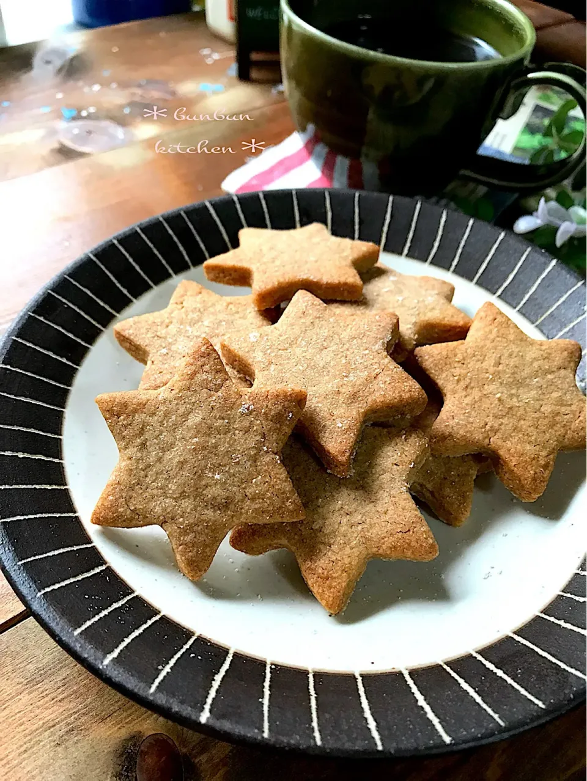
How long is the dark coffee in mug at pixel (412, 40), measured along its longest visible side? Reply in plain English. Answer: It's about 7.0 cm long.
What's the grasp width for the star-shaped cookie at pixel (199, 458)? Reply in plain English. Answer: I'd estimate 4.8 cm.
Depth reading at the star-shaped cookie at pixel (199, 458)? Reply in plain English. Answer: Somewhere near 25.4 cm.
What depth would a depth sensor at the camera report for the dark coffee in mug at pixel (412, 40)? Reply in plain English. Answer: I'd say 35.0 cm.
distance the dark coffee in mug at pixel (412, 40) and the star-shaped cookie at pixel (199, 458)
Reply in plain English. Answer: Close to 19.8 cm.
